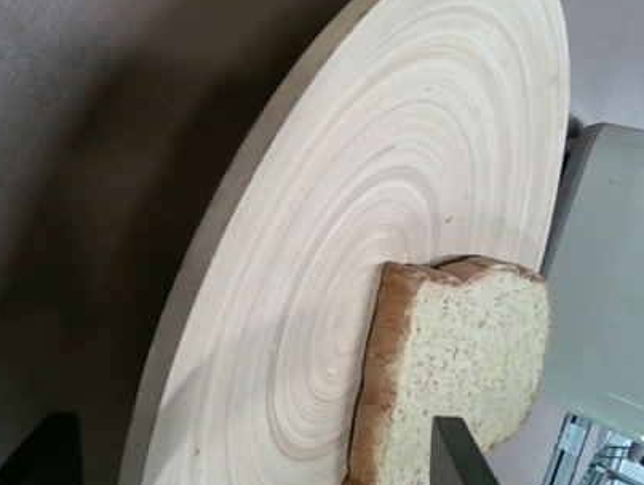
### What's the distance from my viewpoint to the surface at (636,229)?
A. 232mm
B. 495mm
B

### I want to know how far the surface at (556,311) is from the camera.
A. 335mm
B. 523mm
B

### Compute the depth of the surface at (87,394) in camera coordinates.
A. 40mm
B. 170mm
C. 65mm
D. 105mm
B

### What's the 3D distance the surface at (87,394) to the surface at (483,221)?
A. 140mm
B. 226mm
B

### Which is closer: the surface at (274,322), the surface at (483,221)?
A. the surface at (274,322)
B. the surface at (483,221)
A

### I want to know how far the surface at (35,338) is from the camera.
A. 150mm
B. 68mm
A

### If I'm looking through this camera, how far away is the surface at (15,111)?
A. 224mm
B. 127mm
B

